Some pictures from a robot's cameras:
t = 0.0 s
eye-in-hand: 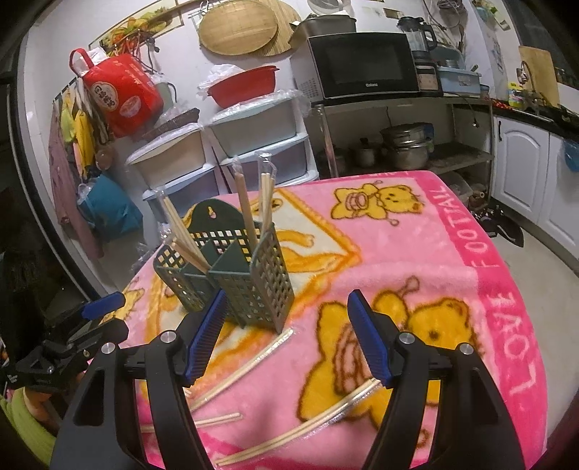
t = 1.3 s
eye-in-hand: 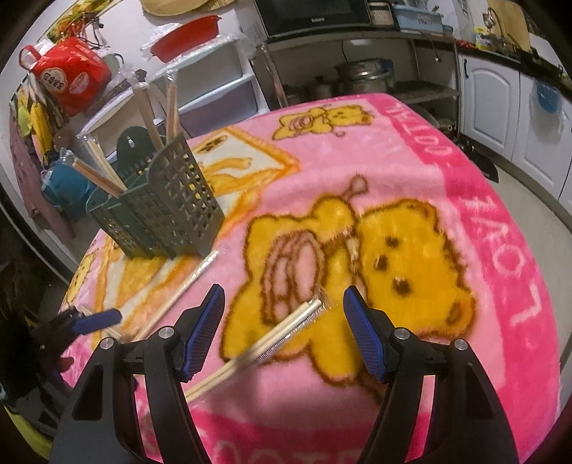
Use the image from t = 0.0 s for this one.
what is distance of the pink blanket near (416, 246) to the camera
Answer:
0.323 meters
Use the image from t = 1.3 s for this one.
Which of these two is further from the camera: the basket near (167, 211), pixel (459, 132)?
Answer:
pixel (459, 132)
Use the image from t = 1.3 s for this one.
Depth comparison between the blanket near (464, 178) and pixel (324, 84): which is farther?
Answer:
pixel (324, 84)
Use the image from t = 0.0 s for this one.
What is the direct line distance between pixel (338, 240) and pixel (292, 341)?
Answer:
0.208 meters
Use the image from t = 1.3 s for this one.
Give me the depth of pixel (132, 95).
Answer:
0.509 meters
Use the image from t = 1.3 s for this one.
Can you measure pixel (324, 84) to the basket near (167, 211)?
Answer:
1.005 meters
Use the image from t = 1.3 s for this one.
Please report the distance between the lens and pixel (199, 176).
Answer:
0.229 meters
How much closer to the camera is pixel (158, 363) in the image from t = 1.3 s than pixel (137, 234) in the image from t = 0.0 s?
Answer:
1.044 meters
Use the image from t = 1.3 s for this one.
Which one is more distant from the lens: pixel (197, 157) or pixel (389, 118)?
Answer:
pixel (197, 157)
